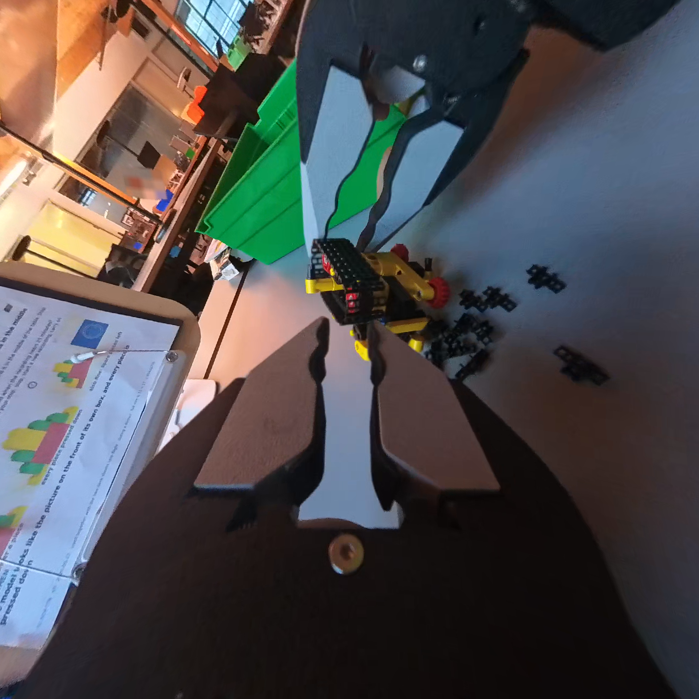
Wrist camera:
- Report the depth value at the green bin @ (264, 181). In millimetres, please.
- About 290 millimetres
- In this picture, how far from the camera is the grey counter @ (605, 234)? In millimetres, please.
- About 138 millimetres
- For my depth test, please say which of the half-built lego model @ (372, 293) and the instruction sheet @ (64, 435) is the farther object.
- The instruction sheet
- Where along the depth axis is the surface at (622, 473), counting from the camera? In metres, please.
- About 0.104 metres
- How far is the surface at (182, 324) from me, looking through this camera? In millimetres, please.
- About 348 millimetres
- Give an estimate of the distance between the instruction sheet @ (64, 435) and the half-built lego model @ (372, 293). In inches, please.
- About 12.9 inches
